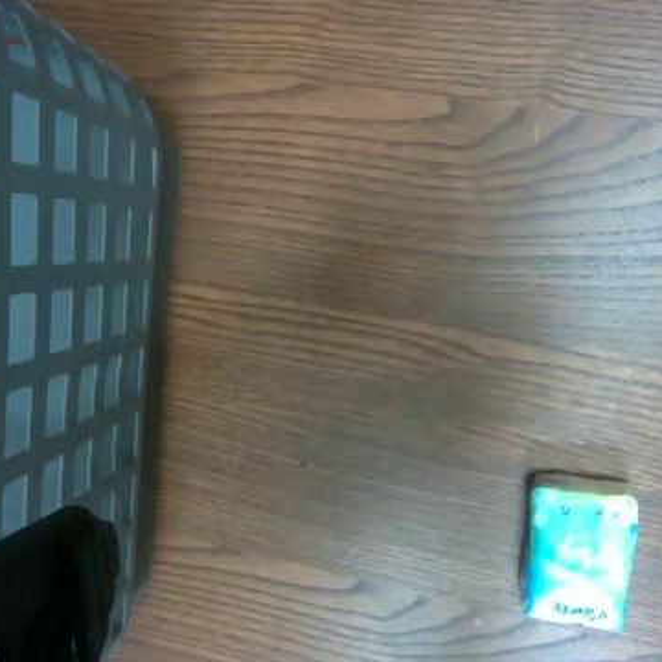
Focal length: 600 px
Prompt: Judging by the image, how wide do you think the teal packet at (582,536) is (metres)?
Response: 0.052 meters

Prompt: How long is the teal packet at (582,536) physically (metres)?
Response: 0.076 meters

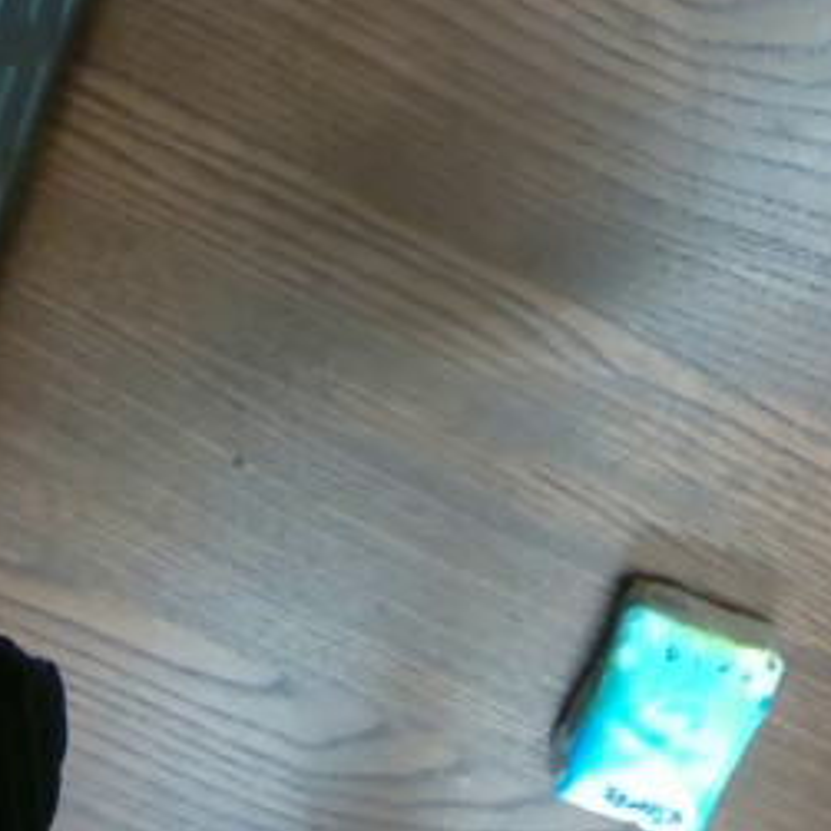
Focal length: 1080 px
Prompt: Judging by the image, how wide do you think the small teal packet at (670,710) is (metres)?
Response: 0.054 meters

